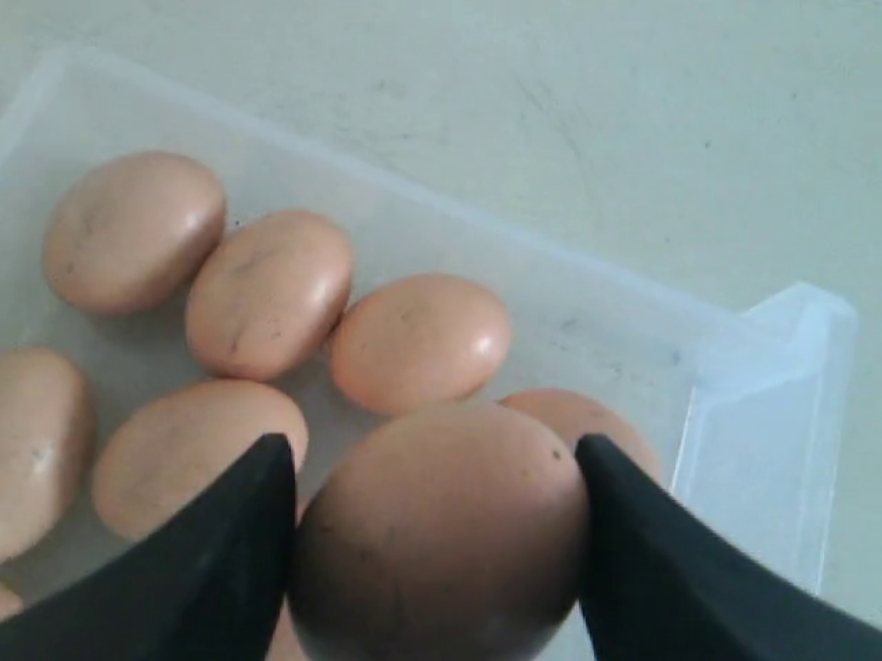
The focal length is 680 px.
Suppose the smooth orange-brown oval egg @ (172, 448) gets nudged to the left in the picture; would it end up more centred? no
If the smooth orange-brown oval egg @ (172, 448) must leave the photo by the nearest side, which way does it travel, left or right? left
